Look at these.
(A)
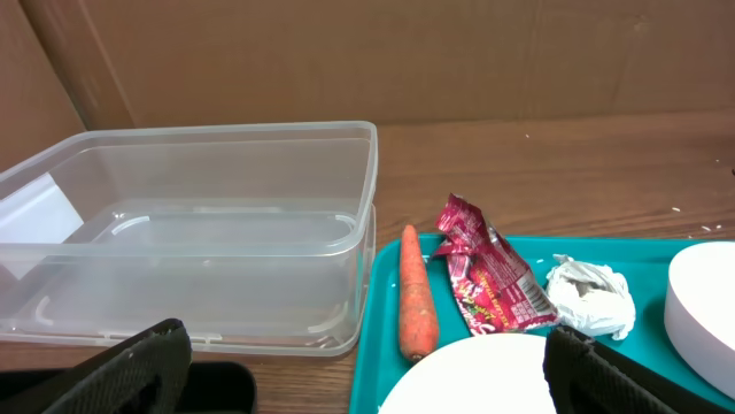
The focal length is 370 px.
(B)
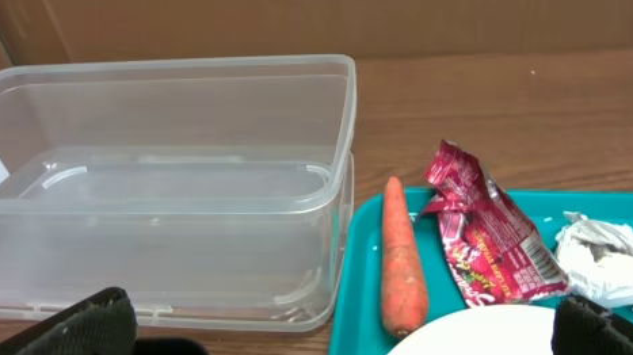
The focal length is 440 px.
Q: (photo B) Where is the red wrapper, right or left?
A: right
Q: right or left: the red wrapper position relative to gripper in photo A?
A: right
